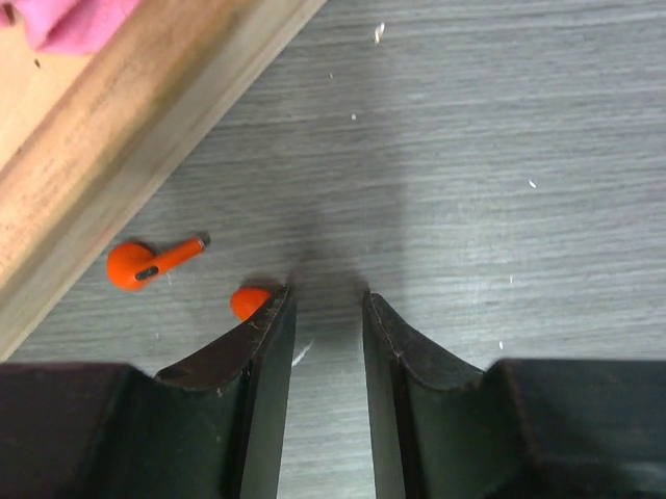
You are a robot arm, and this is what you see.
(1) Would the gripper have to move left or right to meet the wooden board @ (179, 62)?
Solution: Left
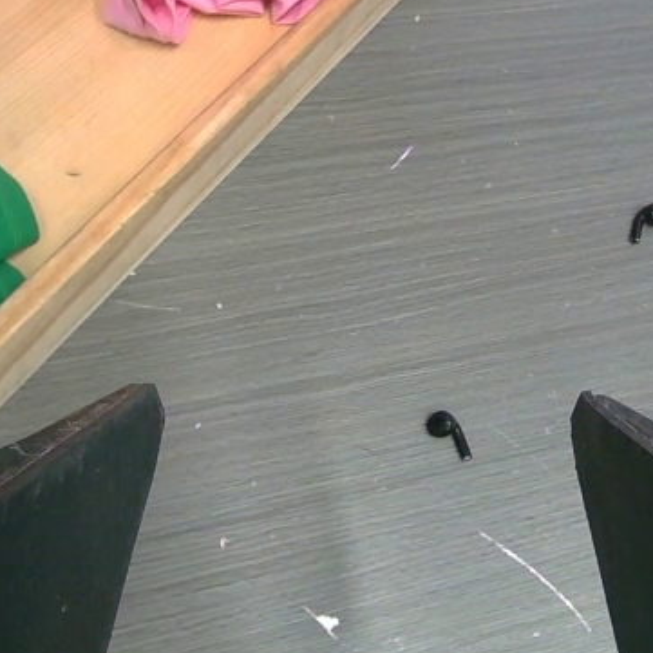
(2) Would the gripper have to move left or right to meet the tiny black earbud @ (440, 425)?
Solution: Right
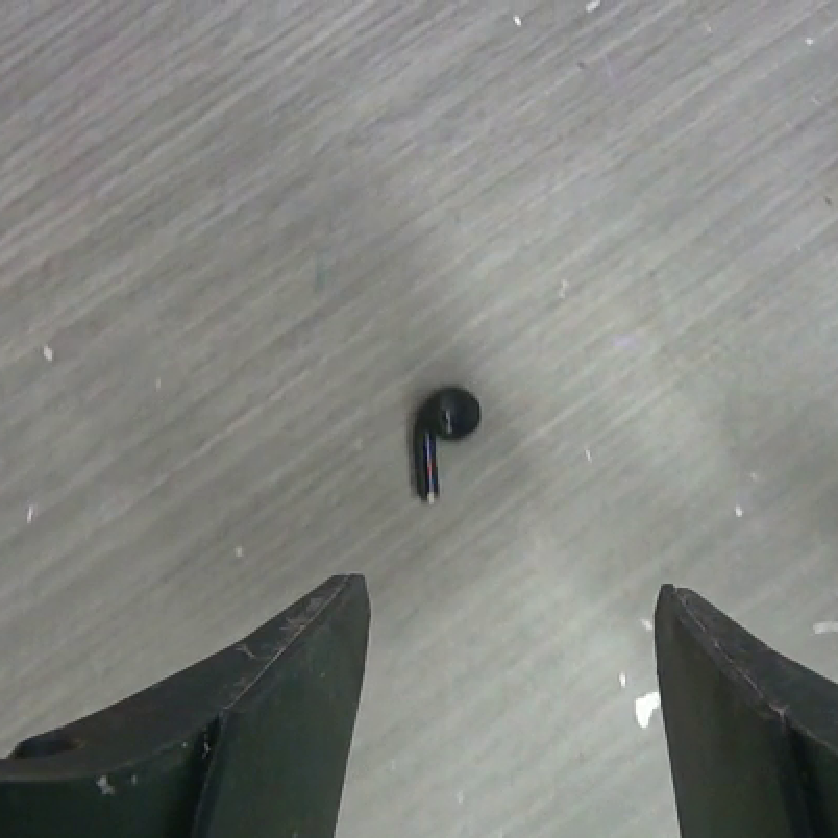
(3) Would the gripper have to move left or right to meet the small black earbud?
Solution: Left
